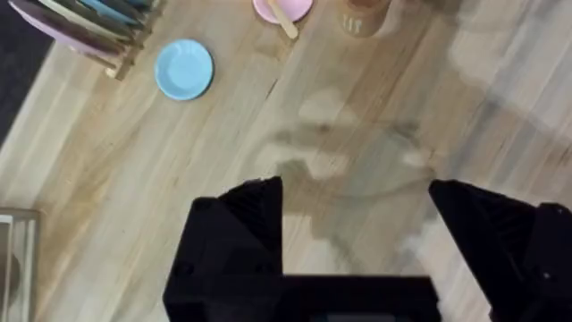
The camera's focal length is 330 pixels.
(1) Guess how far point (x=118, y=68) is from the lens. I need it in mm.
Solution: Its depth is about 433 mm.
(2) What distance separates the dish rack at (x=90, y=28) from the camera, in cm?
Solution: I'd say 35.7 cm.
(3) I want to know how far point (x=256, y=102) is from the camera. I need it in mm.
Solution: Looks like 420 mm.
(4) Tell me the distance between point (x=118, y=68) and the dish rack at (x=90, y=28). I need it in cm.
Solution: ~7.9 cm
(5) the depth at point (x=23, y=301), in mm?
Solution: Maybe 449 mm.
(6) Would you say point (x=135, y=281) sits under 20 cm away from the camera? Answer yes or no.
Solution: No
